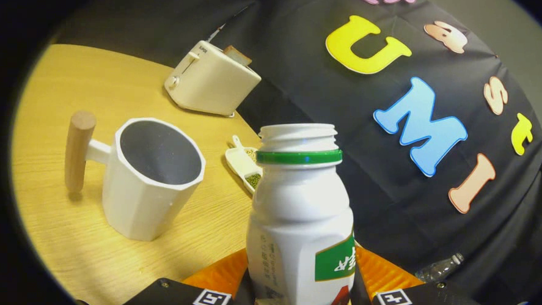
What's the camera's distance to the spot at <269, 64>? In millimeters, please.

766 mm

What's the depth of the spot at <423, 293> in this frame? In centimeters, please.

4.5 cm

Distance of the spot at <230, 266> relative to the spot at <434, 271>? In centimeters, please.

39.0 cm

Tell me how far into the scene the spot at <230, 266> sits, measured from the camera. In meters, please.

0.104 m

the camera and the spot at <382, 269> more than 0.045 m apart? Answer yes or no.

yes

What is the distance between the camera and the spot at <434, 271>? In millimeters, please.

215 mm

